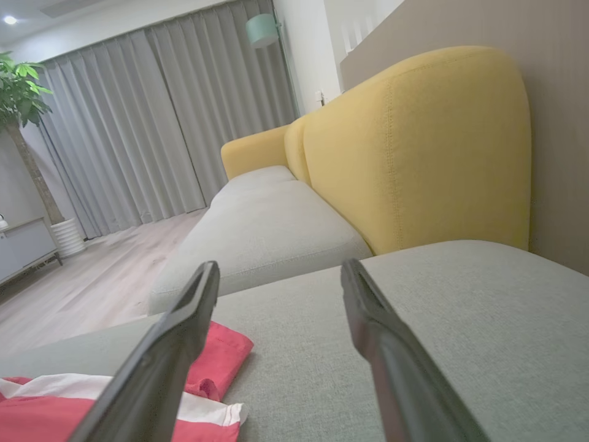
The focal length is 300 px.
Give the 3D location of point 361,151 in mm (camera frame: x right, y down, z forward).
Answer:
(149, -154, 705)

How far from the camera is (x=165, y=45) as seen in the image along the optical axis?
346.8 cm

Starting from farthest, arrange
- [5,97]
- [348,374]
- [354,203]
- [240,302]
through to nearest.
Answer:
1. [5,97]
2. [354,203]
3. [240,302]
4. [348,374]

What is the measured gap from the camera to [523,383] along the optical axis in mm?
233

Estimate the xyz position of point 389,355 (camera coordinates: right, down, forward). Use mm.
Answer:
(23, 33, 73)

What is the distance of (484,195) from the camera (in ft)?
2.032

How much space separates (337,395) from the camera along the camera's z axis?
0.827ft

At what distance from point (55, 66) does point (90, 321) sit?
11.405 ft

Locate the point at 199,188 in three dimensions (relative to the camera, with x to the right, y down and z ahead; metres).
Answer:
(-1.229, -0.422, 3.867)

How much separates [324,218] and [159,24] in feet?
12.180

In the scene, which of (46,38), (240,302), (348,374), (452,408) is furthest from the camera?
(46,38)

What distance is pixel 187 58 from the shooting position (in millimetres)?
3525

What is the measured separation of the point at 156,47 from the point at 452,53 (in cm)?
380.2

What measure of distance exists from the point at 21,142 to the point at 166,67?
172.0 centimetres

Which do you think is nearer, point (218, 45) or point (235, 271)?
point (235, 271)

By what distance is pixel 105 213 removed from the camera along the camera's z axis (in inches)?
149.85

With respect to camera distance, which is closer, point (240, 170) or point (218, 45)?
point (240, 170)

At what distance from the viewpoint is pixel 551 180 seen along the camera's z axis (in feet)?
1.990

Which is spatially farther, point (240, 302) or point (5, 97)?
point (5, 97)

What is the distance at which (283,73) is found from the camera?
3696 millimetres

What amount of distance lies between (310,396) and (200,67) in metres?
3.986

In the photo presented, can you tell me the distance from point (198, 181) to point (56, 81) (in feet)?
6.422

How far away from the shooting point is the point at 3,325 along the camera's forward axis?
5.301ft
